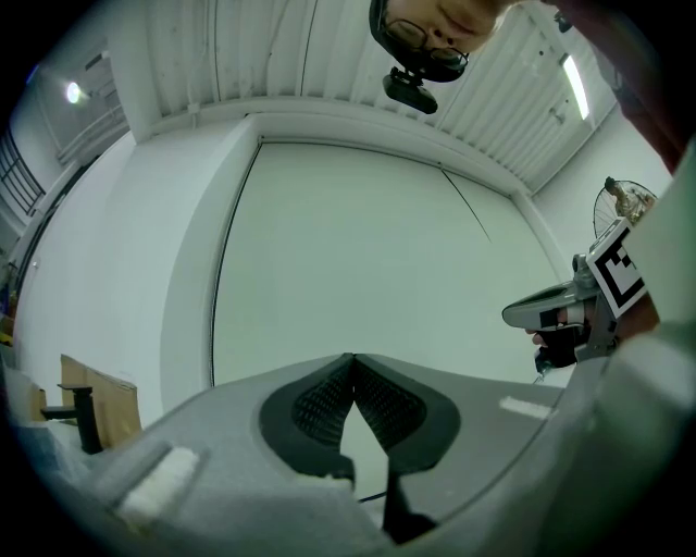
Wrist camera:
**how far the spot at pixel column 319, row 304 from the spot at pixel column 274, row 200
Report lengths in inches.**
22.9 inches

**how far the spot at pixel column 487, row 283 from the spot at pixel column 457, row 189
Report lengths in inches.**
38.5 inches

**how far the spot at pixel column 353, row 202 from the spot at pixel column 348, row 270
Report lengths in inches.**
16.5 inches

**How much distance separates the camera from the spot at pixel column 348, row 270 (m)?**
0.660 metres

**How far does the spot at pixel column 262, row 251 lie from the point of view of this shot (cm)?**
61.9 centimetres

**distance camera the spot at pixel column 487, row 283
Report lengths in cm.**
81.5 centimetres

